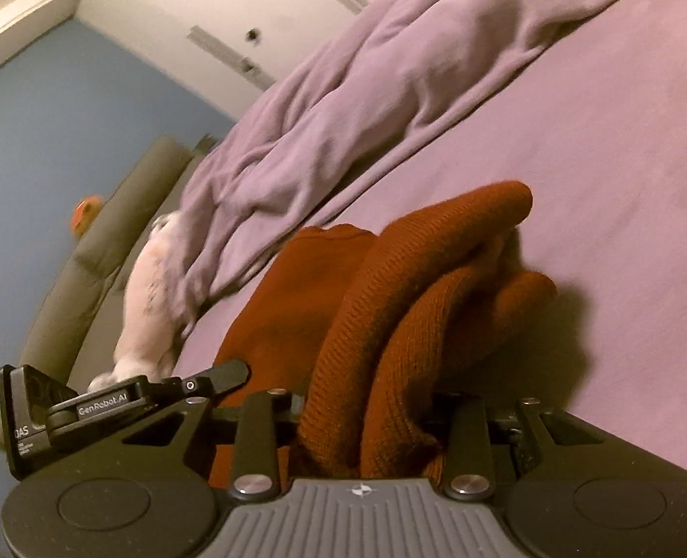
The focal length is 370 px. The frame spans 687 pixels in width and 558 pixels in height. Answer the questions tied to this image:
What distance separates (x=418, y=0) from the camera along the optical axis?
436 mm

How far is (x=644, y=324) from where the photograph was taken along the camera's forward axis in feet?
0.43

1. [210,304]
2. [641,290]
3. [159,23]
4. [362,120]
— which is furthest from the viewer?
[159,23]

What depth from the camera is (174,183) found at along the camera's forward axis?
174.1 centimetres

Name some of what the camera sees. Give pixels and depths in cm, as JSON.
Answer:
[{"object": "bed", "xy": [357, 105], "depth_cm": 44.7}, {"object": "grey seat", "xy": [111, 233], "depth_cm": 140.3}]

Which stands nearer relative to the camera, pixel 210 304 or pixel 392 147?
pixel 392 147

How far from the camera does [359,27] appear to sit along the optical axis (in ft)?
2.26

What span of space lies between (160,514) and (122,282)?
164.4 cm

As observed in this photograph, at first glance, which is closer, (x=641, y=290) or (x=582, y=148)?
(x=641, y=290)

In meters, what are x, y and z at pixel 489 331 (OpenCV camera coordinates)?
(0.048, 0.017, 0.114)

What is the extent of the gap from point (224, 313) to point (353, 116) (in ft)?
1.63

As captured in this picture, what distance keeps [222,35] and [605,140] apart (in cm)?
239.4

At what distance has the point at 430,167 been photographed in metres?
0.38

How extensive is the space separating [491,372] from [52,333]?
1561 mm

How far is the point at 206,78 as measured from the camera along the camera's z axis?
84.49 inches

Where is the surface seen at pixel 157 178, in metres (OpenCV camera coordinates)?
(-0.941, -0.511, 1.640)

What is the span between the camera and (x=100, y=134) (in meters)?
1.75

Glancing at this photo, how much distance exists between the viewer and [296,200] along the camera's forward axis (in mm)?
575
